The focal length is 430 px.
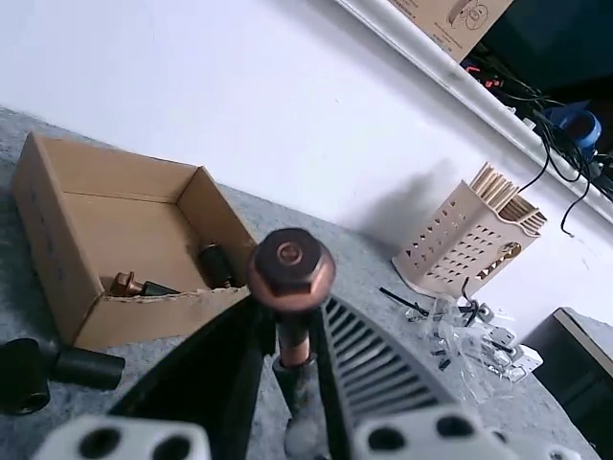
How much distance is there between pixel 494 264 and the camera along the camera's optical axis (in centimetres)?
63.4

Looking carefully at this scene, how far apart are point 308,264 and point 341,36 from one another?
43.2 centimetres

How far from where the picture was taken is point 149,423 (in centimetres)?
7.7

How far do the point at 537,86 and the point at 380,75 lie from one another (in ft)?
1.575

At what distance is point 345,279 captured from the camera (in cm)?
52.5

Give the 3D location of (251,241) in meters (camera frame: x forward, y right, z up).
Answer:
(0.367, -0.047, -0.009)

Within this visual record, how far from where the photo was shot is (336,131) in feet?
1.796

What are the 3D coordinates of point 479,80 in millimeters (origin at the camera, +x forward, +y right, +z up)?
(635, 252, 220)

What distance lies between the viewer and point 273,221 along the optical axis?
1.735 feet

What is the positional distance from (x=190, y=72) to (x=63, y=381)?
316 mm

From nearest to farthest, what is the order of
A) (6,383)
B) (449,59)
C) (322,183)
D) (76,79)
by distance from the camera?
(6,383)
(76,79)
(449,59)
(322,183)

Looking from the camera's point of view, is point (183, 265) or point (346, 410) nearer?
point (346, 410)

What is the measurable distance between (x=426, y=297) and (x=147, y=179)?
0.422 m

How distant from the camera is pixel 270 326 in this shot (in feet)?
0.371

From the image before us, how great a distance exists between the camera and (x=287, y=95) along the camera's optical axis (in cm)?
49.1

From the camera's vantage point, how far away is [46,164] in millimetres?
280

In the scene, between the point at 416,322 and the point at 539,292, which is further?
the point at 539,292

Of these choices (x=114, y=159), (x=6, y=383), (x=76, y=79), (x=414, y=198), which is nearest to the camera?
(x=6, y=383)

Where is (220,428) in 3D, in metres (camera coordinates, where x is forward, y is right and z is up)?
(0.079, -0.016, -0.036)

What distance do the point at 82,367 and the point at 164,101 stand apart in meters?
0.298

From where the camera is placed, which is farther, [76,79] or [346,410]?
[76,79]

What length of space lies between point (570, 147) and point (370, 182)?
36.4 centimetres

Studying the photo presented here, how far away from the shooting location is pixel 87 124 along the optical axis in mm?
433
